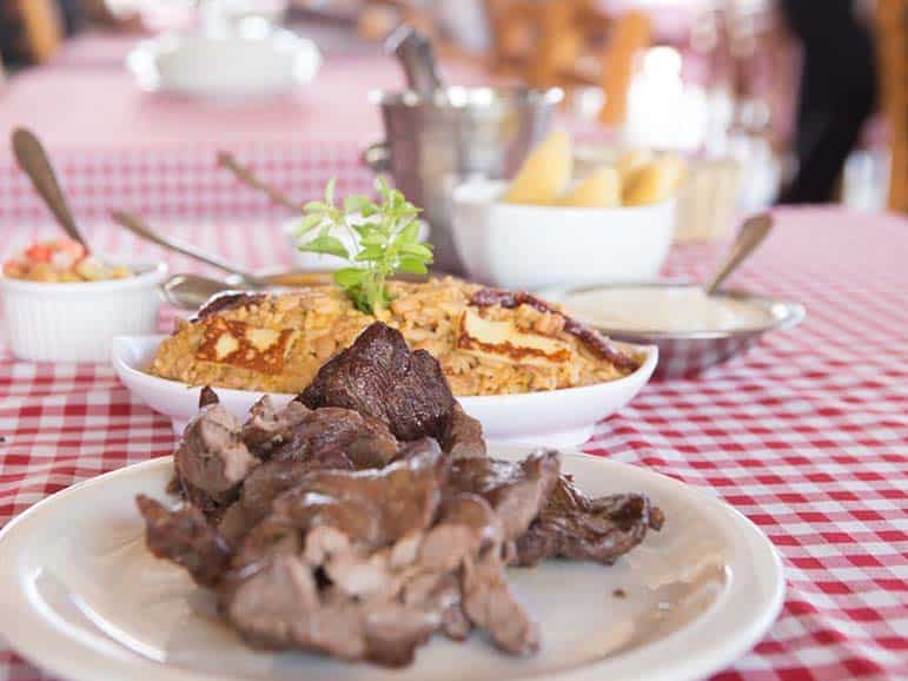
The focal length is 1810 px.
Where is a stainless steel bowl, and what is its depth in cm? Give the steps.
Pixel: (704, 343)
Edge pixels: (565, 305), (806, 315)
Size in the image = √((806 - 565)² + (315 - 305)²) = 241 px
True size ≈ 13.3 cm
Depth = focal length × true size / size in the image = 1810 × 13.3 / 241 = 99.9 cm
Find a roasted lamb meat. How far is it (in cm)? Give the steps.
Pixel: (375, 515)
Edge pixels: (138, 497), (657, 526)
Size in the image = √((657 - 138)² + (526 - 497)²) = 520 px
True size ≈ 20.1 cm
Depth = focal length × true size / size in the image = 1810 × 20.1 / 520 = 70.0 cm
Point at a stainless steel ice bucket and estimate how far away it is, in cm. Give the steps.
Pixel: (455, 146)
Edge pixels: (396, 184), (556, 90)
Size in the image = √((556 - 396)² + (184 - 90)²) = 186 px
True size ≈ 12.9 cm
Depth = focal length × true size / size in the image = 1810 × 12.9 / 186 = 125.5 cm
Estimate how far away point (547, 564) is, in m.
0.74
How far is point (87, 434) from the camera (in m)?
0.94
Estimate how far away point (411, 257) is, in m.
0.89
